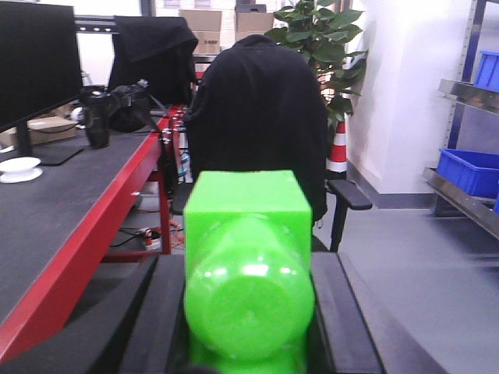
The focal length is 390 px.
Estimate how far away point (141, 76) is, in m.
1.88
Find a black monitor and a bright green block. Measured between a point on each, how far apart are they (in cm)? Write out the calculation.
Black monitor: at (40, 70), depth: about 114.3 cm
Bright green block: at (250, 294), depth: about 8.0 cm
Difference across the image: about 66.5 cm
Depth difference = 114.3 - 8.0 = 106.3 cm
Distance = sqrt(difference across the image^2 + depth difference^2) = sqrt(66.5^2 + 106.3^2) = 125.4 cm
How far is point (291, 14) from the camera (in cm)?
258.5
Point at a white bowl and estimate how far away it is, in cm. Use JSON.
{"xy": [21, 164], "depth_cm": 108.8}
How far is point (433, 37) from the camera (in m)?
2.17
